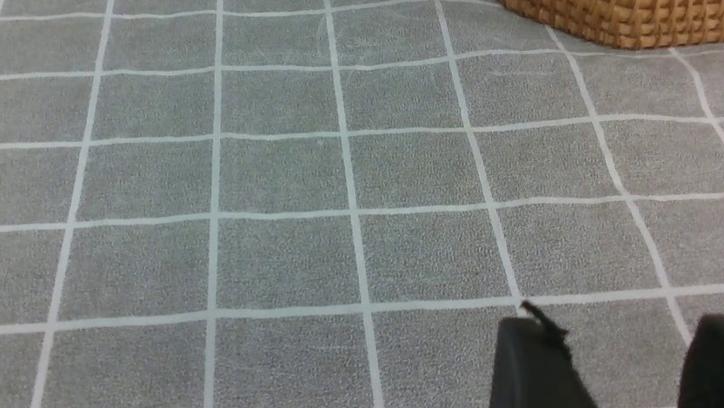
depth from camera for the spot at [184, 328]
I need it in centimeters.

Close to 22.9 centimeters.

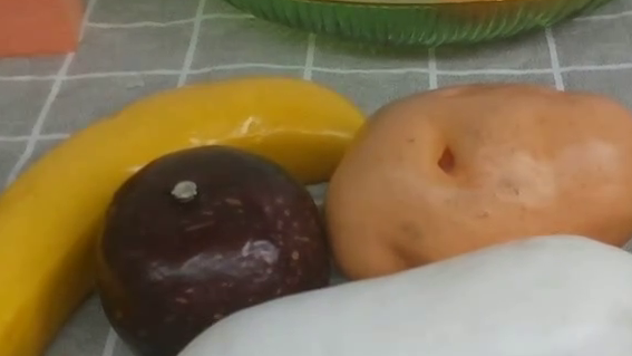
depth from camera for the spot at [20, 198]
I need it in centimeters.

Close to 29.9 centimeters.

